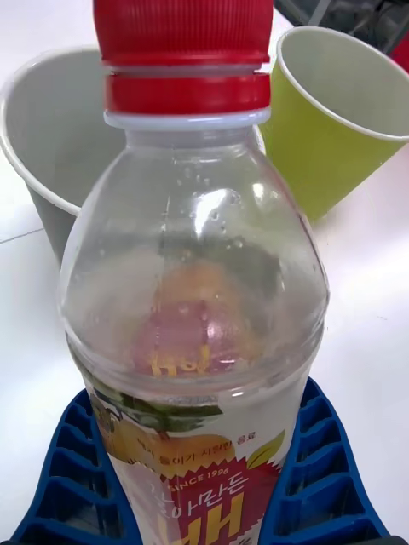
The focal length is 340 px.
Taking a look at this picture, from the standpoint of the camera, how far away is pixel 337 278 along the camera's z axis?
544 mm

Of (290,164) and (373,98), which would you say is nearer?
(290,164)

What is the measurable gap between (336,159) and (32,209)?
39.0 centimetres

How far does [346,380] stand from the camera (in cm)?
45.9

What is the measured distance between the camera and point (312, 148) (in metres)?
0.382

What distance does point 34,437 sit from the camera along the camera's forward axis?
13.16 inches

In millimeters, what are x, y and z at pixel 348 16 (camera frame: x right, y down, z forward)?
(1114, -1974, 2539)

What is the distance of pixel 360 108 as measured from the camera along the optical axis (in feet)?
1.579

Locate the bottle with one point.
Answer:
[197,341]

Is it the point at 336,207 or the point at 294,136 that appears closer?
the point at 294,136

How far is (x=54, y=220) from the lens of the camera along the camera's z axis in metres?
0.240

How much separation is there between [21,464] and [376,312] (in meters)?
0.513

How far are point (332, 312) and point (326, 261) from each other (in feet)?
0.309

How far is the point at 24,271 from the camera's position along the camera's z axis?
1.337 ft

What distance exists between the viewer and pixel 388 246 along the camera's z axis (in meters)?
0.611

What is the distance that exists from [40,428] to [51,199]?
0.253 m

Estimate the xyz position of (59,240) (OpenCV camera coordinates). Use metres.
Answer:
(-0.117, -0.027, 0.270)

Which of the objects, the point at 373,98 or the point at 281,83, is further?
the point at 373,98
